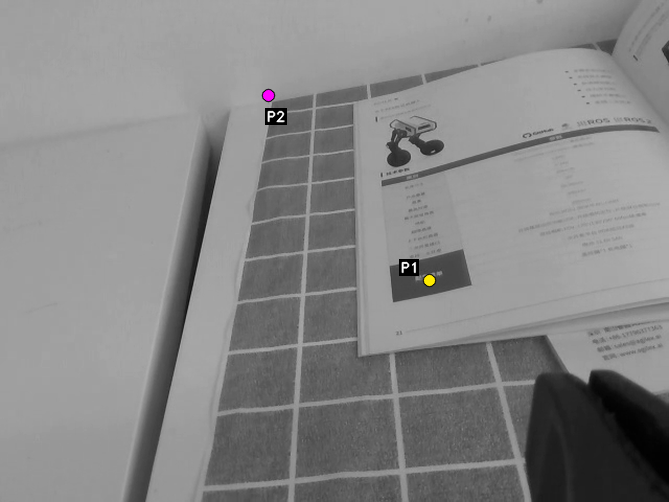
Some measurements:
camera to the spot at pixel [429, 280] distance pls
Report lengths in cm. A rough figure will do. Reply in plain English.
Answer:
About 36 centimetres from the camera.
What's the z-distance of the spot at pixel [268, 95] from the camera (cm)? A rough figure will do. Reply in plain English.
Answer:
The spot at pixel [268, 95] sits about 58 centimetres away.
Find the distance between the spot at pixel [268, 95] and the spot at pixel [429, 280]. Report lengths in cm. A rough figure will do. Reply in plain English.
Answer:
Around 29 centimetres, point to point.
